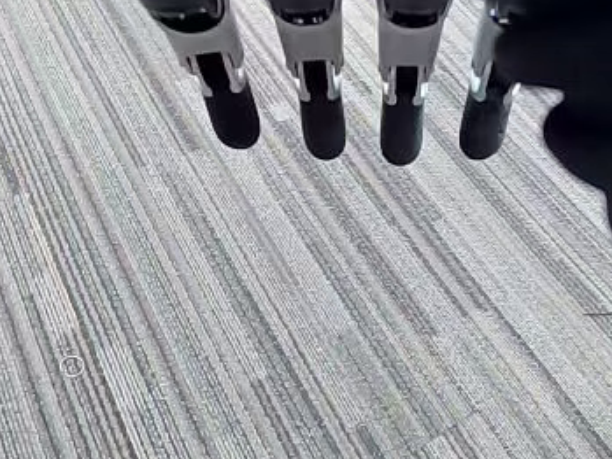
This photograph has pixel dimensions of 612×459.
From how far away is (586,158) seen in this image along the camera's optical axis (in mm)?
47

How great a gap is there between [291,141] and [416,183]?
0.179m

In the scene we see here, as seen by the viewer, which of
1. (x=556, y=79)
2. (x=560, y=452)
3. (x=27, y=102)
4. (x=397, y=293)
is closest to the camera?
(x=556, y=79)

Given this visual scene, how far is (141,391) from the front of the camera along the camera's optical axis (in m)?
0.528

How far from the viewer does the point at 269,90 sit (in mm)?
792

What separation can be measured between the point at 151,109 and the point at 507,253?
1.656 feet

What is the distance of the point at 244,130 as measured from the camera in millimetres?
160

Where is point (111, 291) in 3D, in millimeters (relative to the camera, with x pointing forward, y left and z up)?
(587, 198, -66)

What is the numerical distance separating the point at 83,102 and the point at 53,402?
15.52 inches

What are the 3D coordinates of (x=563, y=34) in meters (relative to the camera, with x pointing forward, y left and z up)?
(0.045, -0.023, 0.017)

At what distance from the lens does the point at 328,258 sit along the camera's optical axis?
631 mm

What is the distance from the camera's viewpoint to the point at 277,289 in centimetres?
60.1

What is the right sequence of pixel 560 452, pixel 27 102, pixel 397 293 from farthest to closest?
pixel 27 102
pixel 397 293
pixel 560 452

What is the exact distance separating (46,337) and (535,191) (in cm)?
62.1

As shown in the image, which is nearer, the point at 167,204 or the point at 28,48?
the point at 167,204

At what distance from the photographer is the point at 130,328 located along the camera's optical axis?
1.856ft

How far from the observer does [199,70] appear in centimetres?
13.8

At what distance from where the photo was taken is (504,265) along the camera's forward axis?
2.112 ft

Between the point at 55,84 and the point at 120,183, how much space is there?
19.0 cm

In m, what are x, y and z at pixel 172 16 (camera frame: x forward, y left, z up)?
(0.111, 0.025, 0.041)

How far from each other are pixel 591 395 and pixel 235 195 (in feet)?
1.575

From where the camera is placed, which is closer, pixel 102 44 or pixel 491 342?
pixel 491 342
